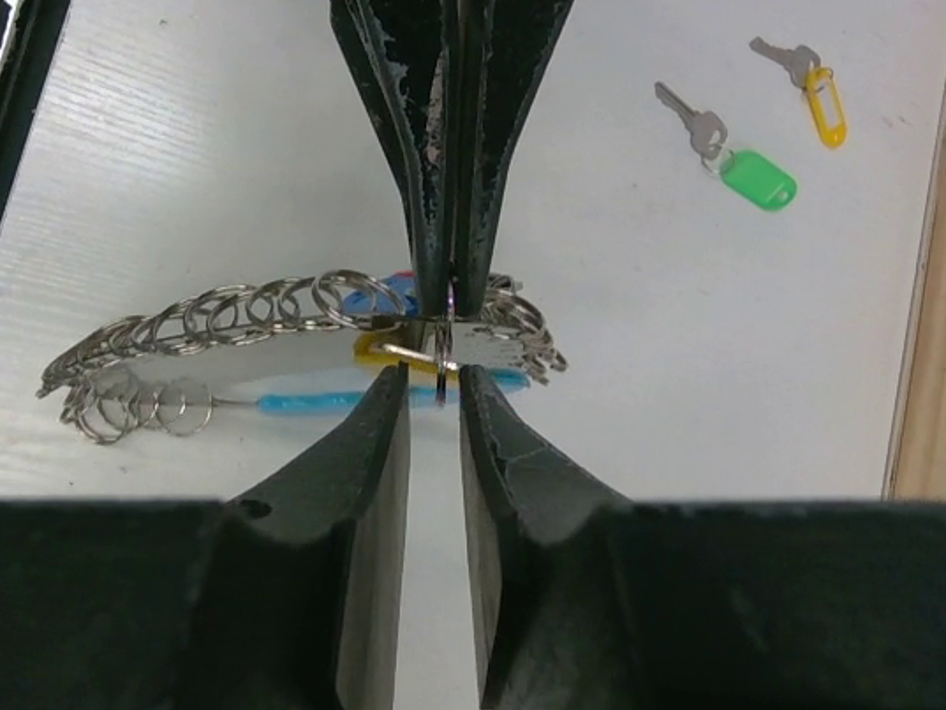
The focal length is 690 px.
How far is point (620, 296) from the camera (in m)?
0.352
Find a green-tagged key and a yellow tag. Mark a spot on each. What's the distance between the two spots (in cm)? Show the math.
Green-tagged key: at (747, 173), depth: about 37.2 cm
Yellow tag: at (825, 104), depth: about 40.5 cm
Offset in the image plane: about 7.7 cm
Depth offset = 40.5 - 37.2 = 3.3 cm
Straight-line distance = sqrt(offset in the image plane^2 + depth offset^2) = sqrt(7.7^2 + 3.3^2) = 8.4 cm
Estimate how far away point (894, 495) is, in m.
0.414
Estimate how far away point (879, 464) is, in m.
0.418
